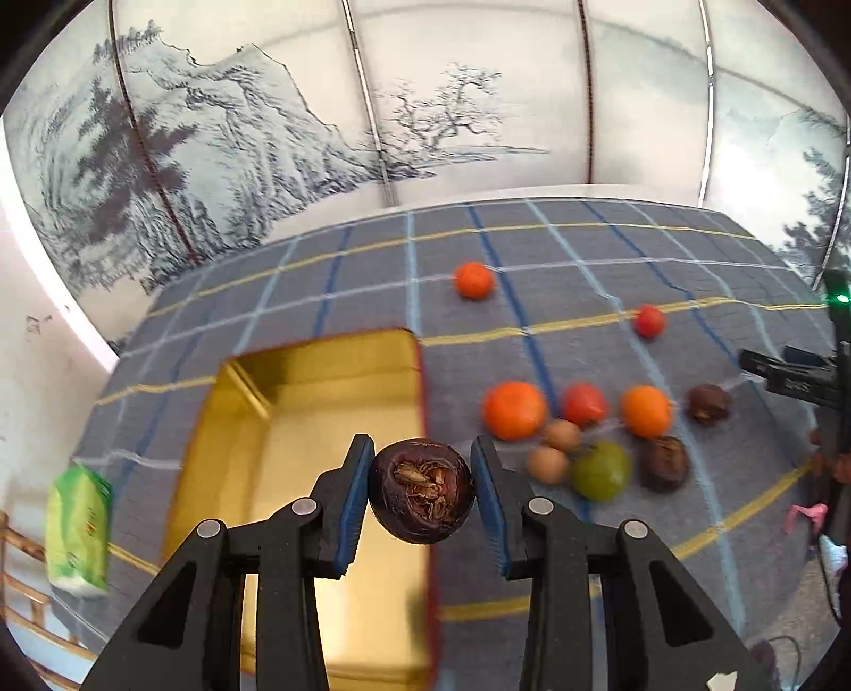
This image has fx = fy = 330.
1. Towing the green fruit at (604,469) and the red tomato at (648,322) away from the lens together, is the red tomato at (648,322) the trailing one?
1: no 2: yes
1: no
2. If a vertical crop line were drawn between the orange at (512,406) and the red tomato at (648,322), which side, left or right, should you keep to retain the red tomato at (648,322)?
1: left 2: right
2: right
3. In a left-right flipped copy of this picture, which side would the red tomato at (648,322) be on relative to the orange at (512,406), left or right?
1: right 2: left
2: left
